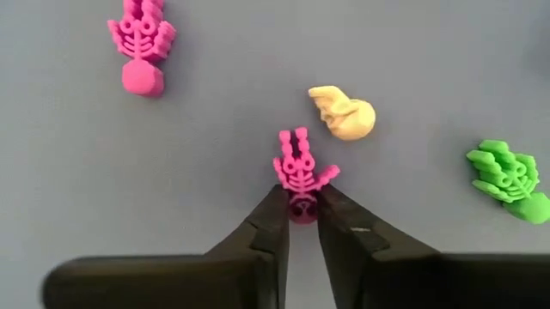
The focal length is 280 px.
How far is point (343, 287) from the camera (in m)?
0.076
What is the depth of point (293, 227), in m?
0.111
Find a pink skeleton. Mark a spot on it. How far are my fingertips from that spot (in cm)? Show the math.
Where the fingertips would meet: pixel (300, 200), depth ≈ 10.9 cm
Pink skeleton: pixel (143, 33), depth ≈ 8.9 cm
Forward = object depth − fingertip depth = 8.9 − 10.9 = -2.0 cm
Right of the fingertips ≈ -5.2 cm
Down from the fingertips ≈ -5.7 cm
Total distance = √(forward² + right² + down²) = √((-2.0)² + (-5.2)² + (-5.7)²) = 8.0 cm
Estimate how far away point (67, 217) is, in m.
0.107
